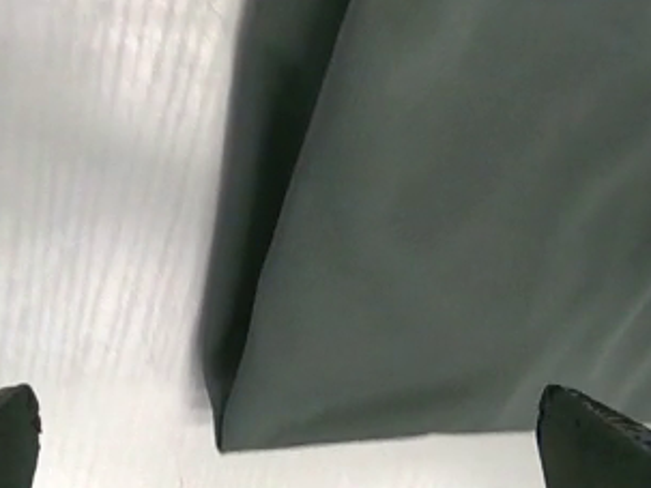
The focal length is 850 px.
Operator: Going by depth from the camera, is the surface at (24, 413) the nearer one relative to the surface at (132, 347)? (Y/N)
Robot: Y
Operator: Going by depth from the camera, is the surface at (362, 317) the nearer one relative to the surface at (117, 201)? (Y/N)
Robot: N
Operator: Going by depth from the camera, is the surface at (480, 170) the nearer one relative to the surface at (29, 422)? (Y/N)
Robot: N
